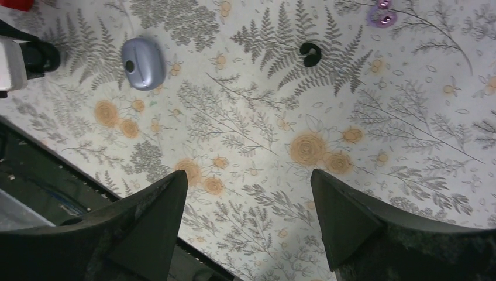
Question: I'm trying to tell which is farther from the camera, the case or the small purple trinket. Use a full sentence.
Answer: Given the case and the small purple trinket, the farther one from the lens is the case.

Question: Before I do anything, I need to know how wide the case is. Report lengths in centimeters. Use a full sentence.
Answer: Side to side, the width of the case is about 4.8 centimetres.

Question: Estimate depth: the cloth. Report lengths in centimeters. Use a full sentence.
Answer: The distance from the camera to the cloth is 34.4 centimetres.

